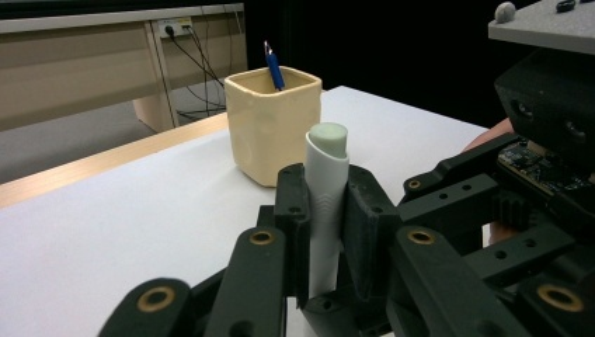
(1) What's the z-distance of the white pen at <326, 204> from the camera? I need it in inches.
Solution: Its depth is about 3.7 inches.
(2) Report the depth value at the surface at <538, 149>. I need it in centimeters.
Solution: Maybe 12.4 centimeters.
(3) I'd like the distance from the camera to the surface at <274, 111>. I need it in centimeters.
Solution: 28.6 centimeters.
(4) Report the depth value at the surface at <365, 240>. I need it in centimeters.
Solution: The camera is 7.6 centimeters from the surface at <365, 240>.
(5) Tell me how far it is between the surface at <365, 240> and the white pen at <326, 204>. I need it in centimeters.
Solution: About 2.0 centimeters, straight-line.
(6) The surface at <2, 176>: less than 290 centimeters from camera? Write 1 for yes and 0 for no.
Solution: 1
